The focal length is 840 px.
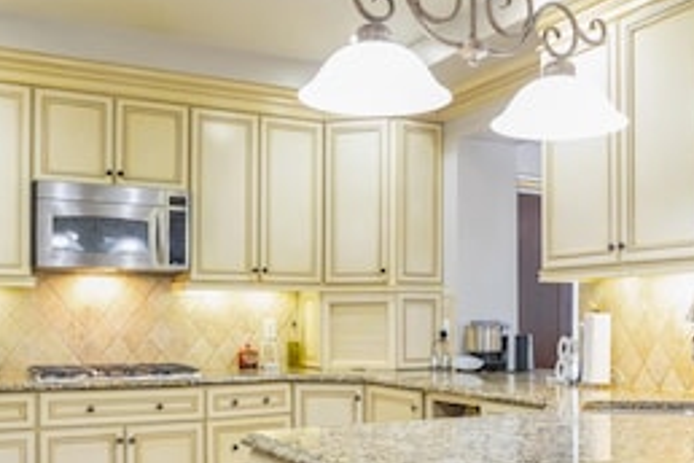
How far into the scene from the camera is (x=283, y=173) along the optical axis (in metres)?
4.82

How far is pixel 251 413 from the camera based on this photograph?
14.2ft

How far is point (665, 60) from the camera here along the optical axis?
306 cm

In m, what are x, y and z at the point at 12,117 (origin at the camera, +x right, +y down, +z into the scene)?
(-1.62, -0.54, 4.31)

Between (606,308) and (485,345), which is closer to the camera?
(606,308)

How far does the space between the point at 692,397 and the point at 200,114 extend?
293cm

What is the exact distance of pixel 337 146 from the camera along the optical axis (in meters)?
4.91

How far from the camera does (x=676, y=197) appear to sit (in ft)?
9.78

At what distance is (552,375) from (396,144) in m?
1.62

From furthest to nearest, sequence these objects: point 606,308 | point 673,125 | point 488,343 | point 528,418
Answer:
point 488,343 → point 606,308 → point 673,125 → point 528,418

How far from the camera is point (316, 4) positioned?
13.3 feet

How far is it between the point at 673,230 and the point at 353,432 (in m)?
1.59

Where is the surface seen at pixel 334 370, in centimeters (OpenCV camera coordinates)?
(-6, 79, 472)

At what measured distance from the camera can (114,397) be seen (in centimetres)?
406

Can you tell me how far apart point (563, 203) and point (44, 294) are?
2755mm

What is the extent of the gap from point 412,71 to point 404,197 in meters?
2.83

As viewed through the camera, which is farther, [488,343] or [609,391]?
[488,343]

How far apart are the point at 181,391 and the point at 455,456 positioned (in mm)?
2798

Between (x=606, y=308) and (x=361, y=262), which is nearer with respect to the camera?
(x=606, y=308)

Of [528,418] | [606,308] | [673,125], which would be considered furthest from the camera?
[606,308]

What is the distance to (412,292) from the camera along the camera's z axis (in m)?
4.85

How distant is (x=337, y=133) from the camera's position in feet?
16.1

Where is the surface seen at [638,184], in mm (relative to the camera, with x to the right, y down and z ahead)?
(1112, -174, 3148)
